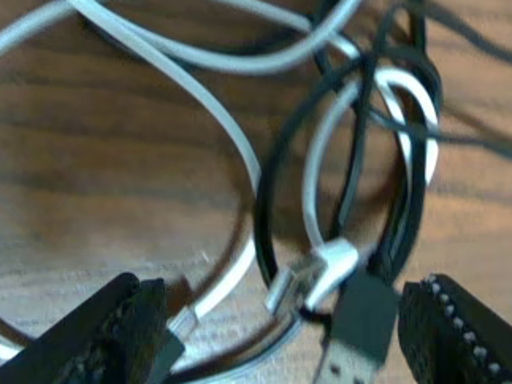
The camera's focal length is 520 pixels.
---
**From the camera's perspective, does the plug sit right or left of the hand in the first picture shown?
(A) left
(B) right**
B

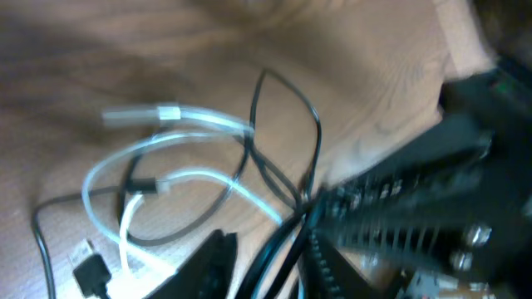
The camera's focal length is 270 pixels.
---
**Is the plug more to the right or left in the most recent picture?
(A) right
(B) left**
B

